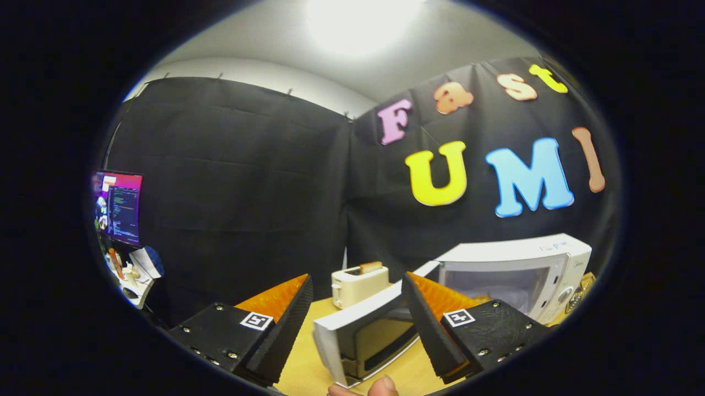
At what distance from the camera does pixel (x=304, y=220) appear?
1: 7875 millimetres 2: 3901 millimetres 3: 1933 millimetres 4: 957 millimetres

4

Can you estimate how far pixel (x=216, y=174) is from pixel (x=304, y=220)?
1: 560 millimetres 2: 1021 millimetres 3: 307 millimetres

1

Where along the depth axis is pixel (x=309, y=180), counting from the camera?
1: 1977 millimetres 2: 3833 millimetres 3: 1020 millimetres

3

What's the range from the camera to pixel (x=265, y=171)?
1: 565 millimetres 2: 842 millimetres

2

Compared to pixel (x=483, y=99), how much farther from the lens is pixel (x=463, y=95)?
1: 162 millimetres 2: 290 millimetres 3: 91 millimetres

3

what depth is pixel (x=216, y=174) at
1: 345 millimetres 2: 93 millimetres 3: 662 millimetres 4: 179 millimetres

3

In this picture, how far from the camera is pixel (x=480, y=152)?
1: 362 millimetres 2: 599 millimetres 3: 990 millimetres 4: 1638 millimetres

2

